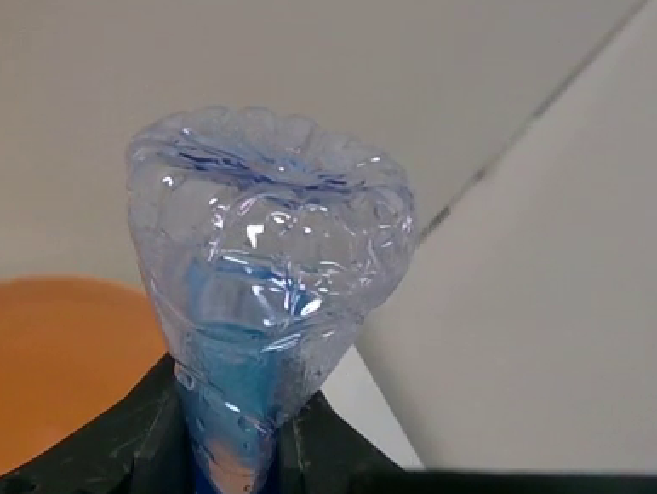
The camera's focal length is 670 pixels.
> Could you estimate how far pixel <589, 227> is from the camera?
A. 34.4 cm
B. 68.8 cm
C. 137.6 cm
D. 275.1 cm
B. 68.8 cm
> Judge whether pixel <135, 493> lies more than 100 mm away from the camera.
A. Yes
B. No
B. No
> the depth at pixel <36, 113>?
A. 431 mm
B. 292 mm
A. 431 mm
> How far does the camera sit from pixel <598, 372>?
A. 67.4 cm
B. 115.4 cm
A. 67.4 cm
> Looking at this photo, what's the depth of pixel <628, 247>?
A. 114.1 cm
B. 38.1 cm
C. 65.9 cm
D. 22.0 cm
C. 65.9 cm
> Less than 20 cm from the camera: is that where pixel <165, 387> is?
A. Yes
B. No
A. Yes
